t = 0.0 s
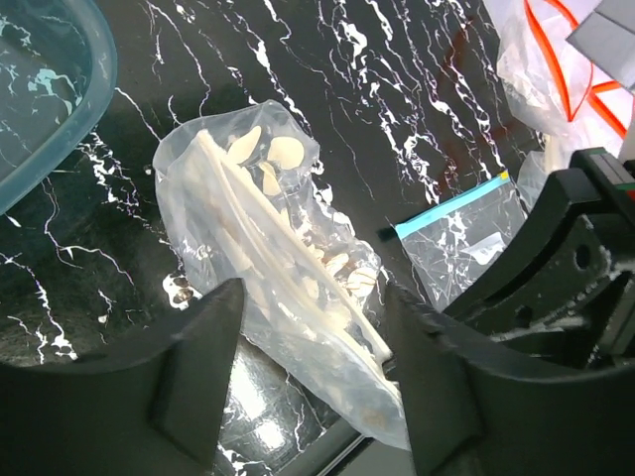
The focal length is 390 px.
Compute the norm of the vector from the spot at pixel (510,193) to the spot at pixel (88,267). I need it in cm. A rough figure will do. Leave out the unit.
51

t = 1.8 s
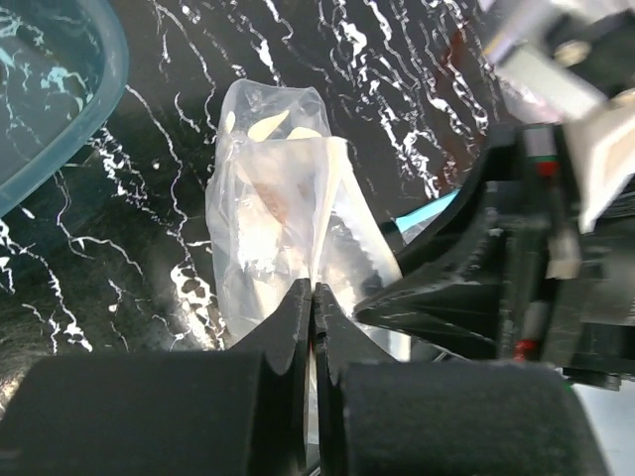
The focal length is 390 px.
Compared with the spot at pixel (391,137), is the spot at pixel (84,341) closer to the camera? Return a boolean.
true

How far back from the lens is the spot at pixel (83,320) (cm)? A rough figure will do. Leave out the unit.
30

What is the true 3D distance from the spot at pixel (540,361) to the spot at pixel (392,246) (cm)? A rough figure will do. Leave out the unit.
28

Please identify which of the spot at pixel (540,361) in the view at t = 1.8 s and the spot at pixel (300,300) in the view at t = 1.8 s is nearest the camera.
spot at pixel (300,300) in the view at t = 1.8 s

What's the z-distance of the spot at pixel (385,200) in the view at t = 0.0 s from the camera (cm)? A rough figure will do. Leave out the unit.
44

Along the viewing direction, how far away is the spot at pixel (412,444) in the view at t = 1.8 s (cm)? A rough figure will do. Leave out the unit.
3

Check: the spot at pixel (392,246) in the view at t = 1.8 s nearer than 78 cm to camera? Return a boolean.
true

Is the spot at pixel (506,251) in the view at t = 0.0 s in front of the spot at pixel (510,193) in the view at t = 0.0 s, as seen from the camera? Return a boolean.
true

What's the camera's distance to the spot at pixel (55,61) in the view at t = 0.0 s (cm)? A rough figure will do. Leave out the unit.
31

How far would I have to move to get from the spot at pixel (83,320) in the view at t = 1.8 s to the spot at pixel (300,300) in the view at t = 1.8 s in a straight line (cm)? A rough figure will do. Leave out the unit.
26

